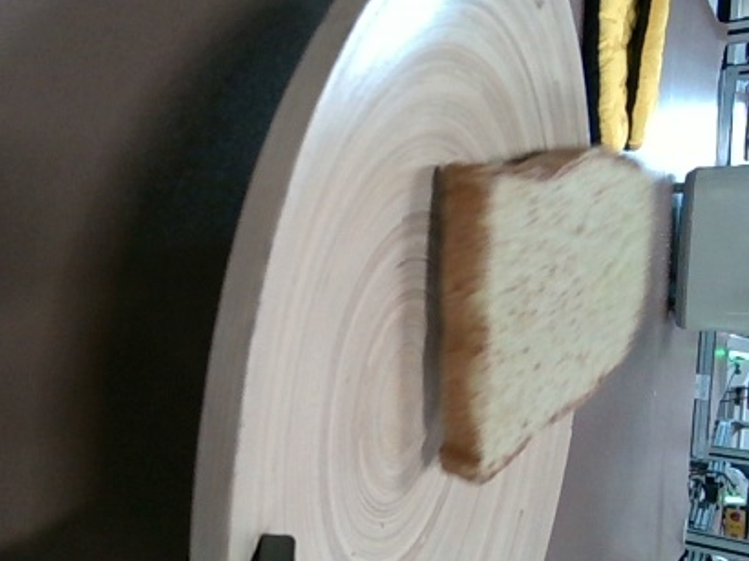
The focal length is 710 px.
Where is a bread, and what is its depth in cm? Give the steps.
Position in the image: (552, 289)
Edges: (538, 433), (545, 150)
Size in the image = sqrt((545 - 538)^2 + (433 - 150)^2) = 283 px
Actual size: about 10.9 cm
Depth = focal length * actual size / size in the image = 710 * 10.9 / 283 = 27.3 cm
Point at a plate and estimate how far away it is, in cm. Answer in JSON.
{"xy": [335, 346], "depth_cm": 19.2}
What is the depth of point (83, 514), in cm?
15.7
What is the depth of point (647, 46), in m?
0.577
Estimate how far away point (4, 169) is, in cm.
13.5
